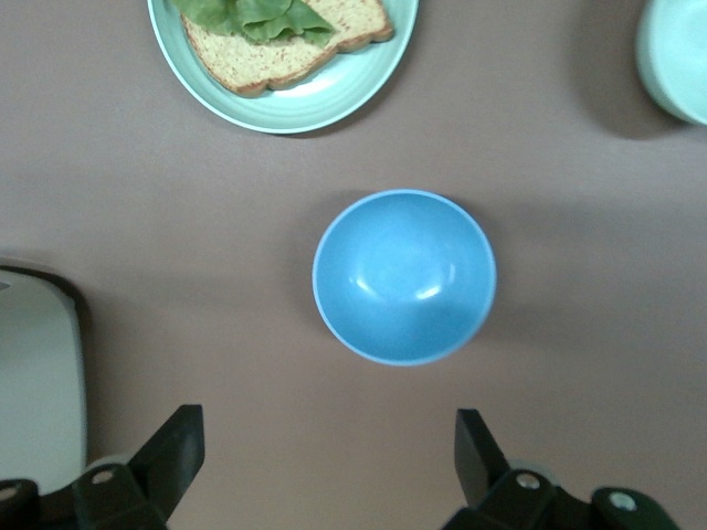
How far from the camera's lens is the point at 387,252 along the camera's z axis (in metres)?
0.357

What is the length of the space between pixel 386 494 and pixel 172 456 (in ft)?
1.154

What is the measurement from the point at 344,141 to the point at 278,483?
33.8 cm

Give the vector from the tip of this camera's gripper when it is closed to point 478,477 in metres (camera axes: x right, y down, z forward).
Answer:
(0.045, -0.003, -0.044)

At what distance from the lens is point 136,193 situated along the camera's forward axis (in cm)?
37.5

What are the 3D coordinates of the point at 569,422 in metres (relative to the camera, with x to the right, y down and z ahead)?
(0.195, 0.140, 0.390)

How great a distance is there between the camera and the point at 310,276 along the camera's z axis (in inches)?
15.02

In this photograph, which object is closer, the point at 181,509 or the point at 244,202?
the point at 244,202

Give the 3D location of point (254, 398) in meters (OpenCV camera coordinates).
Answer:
(-0.099, 0.124, 0.412)

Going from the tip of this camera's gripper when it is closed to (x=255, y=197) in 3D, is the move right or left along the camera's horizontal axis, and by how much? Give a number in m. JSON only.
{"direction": "left", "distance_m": 0.077}

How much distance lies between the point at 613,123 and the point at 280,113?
26.2cm

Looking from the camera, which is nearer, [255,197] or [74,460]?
[255,197]

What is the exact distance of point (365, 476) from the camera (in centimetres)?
42.1

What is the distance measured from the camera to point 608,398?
38.2 cm

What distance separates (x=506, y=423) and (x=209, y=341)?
0.288m

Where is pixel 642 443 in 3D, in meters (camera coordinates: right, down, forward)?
(0.262, 0.159, 0.389)

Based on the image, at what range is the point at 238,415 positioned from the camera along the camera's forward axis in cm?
41.8

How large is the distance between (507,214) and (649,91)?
0.450 feet

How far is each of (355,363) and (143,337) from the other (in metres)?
0.204

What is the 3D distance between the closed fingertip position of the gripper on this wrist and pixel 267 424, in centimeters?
27.9

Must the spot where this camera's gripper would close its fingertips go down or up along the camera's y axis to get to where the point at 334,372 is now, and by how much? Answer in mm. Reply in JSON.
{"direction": "down", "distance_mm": 34}

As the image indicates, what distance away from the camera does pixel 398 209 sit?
12.96 inches

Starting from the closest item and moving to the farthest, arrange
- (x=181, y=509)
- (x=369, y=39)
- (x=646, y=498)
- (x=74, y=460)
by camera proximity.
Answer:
(x=646, y=498) < (x=369, y=39) < (x=74, y=460) < (x=181, y=509)

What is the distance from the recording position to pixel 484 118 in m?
0.339

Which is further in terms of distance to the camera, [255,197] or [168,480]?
[255,197]

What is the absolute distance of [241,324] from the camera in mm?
396

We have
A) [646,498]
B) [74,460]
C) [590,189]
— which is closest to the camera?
[646,498]
